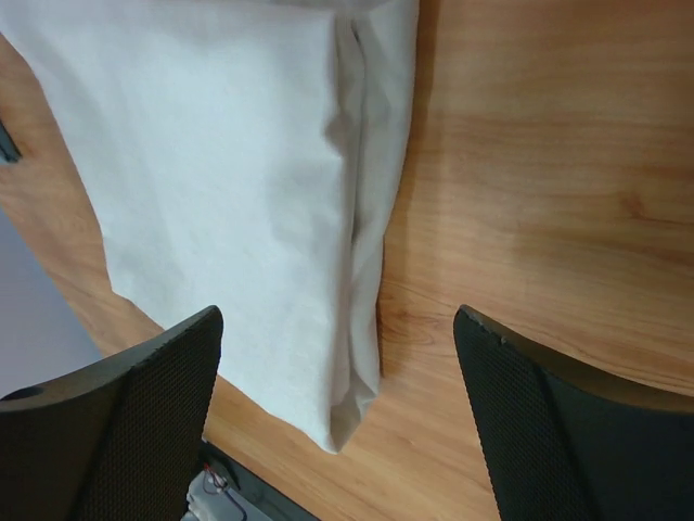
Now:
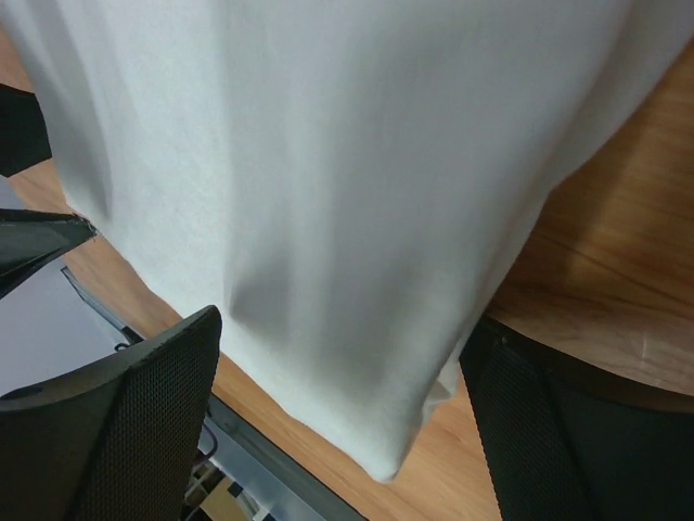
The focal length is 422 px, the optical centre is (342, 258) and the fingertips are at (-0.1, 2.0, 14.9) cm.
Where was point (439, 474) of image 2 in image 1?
[408, 481]
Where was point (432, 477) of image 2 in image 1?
[404, 486]
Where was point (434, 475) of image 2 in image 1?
[405, 484]
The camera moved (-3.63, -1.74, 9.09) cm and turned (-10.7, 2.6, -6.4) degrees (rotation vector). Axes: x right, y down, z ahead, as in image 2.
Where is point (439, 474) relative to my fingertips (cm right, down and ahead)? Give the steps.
Same point in image 1: (408, 481)
Lens distortion: small
Corrected for the turn = (408, 481) rotated by (10.7, -2.6, 6.4) degrees = (365, 392)
Parallax in y = 392 − 474 = -82 px
Pixels from centre = 392 − 258 = 134 px
Depth = (focal length × move down − pixels from centre × move ahead) / parallax = (422 × (-1.74) − 134 × 9.09) / (-82) = (-734.28 − 1218.06) / (-82) = -1952.34 / (-82) = 23.8 cm
Right of the camera ≈ 5.6 cm
Down from the camera ≈ 12.3 cm
From the fingertips = (right, down, depth) − fingertips = (5.6, 12.3, 23.8) − (-0.1, 2.0, 14.9) = (5.7, 10.3, 8.9) cm
Would closing now pinch that exact spot? no
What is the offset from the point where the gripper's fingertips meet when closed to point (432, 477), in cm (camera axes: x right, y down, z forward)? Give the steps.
Same point in image 1: (404, 486)
Lens distortion: small
Corrected for the turn = (404, 486) rotated by (10.7, -2.6, 6.4) degrees = (361, 396)
Parallax in y = 396 − 477 = -81 px
Pixels from centre = 396 − 258 = 138 px
Depth = (focal length × move down − pixels from centre × move ahead) / parallax = (422 × (-1.74) − 138 × 9.09) / (-81) = (-734.28 − 1254.42) / (-81) = -1988.7 / (-81) = 24.6 cm
Right of the camera ≈ 5.3 cm
Down from the camera ≈ 12.9 cm
From the fingertips = (right, down, depth) − fingertips = (5.3, 12.9, 24.6) − (-0.1, 2.0, 14.9) = (5.4, 10.9, 9.7) cm
Would closing now pinch that exact spot? no
